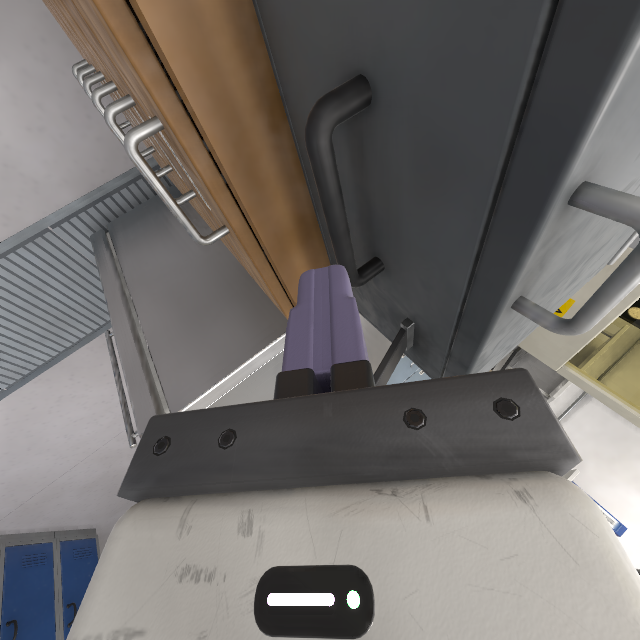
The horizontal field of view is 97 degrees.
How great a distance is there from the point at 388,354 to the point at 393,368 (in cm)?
3.0

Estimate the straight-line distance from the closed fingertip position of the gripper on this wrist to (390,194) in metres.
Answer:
0.111

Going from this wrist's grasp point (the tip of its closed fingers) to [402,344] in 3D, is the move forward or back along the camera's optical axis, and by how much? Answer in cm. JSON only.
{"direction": "forward", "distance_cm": 16.9}

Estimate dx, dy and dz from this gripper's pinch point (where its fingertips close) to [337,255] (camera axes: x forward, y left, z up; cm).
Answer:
(9.9, -0.9, 4.3)

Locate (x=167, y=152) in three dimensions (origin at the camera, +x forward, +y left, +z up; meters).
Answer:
(0.379, 0.205, 0.225)

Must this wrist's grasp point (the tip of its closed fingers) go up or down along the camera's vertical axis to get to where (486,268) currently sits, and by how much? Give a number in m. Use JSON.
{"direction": "up", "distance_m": 0.021}

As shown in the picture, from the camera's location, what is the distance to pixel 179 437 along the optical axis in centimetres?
7.0

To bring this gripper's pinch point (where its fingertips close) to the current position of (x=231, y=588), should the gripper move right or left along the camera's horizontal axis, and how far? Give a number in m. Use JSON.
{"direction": "left", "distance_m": 0.020}

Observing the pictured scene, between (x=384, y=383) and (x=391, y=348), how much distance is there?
40 mm

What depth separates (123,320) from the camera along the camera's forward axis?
65.2 cm

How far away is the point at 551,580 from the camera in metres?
0.039

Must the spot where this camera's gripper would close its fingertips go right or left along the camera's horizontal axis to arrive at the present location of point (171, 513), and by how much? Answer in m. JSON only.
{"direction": "left", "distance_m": 0.036}

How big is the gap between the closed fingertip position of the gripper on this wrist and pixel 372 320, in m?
0.274

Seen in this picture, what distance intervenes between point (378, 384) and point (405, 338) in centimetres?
6.0

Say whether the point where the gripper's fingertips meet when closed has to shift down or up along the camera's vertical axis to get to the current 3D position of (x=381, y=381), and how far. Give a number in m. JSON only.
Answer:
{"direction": "down", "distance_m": 0.071}

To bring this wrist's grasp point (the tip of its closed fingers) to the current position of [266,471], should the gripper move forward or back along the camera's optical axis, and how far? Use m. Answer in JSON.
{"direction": "back", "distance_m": 0.071}

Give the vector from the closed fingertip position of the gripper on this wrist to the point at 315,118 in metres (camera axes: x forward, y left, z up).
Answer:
(0.020, 0.008, 0.098)

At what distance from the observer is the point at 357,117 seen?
0.176m

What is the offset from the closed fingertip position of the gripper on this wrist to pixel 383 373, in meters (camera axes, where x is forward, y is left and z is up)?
(0.146, -0.057, -0.062)

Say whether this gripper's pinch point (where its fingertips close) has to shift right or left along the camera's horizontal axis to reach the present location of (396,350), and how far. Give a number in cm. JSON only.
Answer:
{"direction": "right", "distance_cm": 7.3}
